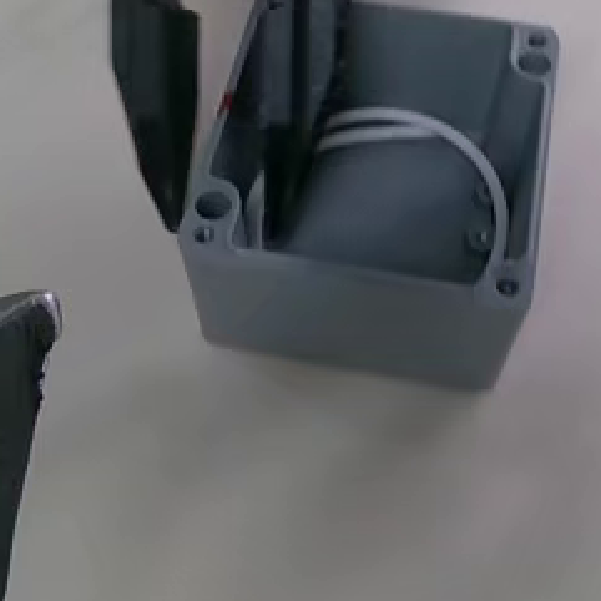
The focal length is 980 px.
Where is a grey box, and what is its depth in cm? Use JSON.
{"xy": [380, 283], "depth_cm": 18.3}
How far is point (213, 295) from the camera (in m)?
0.202
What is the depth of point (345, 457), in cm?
21.0
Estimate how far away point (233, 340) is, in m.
0.221
